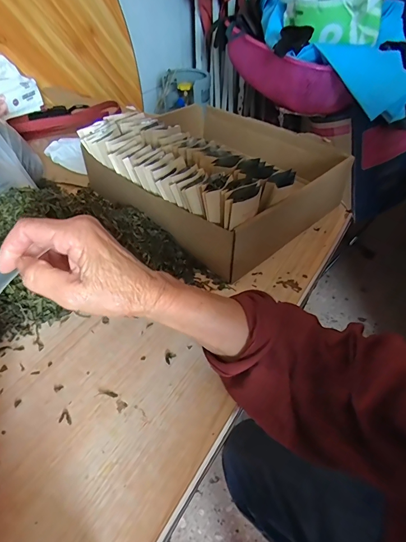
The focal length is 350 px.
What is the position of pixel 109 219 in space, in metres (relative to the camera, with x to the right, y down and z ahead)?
(-0.116, -0.064, 0.438)

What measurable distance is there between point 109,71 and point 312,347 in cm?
111.6

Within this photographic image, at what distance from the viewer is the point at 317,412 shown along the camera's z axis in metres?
0.302

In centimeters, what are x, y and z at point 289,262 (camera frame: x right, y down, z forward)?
(11.3, -1.1, 46.2)

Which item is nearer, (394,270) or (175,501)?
(175,501)

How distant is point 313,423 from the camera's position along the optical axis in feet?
0.998

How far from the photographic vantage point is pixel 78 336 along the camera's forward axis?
377mm

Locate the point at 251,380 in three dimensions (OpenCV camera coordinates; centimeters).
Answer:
(4.2, 9.4, 30.3)

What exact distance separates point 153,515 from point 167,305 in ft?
0.514

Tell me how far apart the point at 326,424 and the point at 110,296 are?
0.210 meters

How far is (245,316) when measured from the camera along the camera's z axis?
0.308 meters

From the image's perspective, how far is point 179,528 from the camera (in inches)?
34.50

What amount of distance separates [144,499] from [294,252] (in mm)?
334

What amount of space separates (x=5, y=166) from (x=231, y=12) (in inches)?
49.80

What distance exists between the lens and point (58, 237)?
0.251m

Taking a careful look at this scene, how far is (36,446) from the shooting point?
29.8cm

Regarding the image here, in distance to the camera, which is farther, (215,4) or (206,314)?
(215,4)

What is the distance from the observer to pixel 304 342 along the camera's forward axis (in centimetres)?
30.1

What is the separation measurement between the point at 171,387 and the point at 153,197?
9.37 inches

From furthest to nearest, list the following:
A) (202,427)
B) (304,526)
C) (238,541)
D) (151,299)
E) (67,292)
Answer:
(238,541)
(304,526)
(202,427)
(151,299)
(67,292)

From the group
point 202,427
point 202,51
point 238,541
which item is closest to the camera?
point 202,427

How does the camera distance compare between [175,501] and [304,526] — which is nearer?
[175,501]

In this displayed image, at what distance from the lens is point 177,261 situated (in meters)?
0.450
